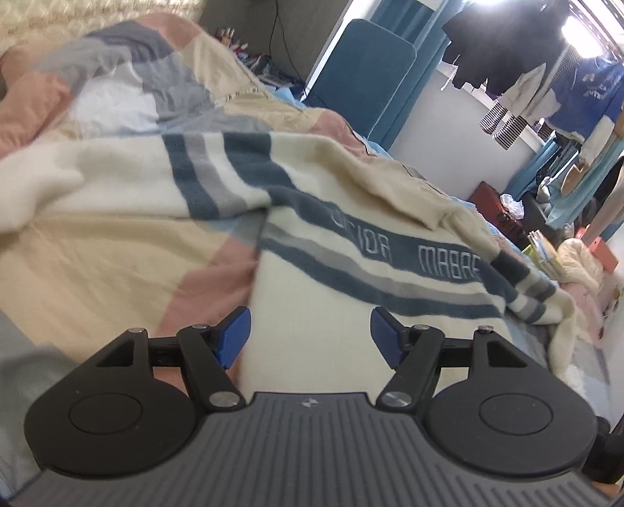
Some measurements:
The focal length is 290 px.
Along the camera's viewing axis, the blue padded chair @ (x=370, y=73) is 125.2 centimetres out.
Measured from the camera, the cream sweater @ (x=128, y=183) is 30.6 centimetres away.
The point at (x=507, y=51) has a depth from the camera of 90.1 centimetres.
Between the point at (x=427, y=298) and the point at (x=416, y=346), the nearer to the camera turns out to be the point at (x=416, y=346).
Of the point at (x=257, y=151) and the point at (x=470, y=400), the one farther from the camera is the point at (x=257, y=151).
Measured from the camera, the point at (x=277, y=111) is 62.3 centimetres away.
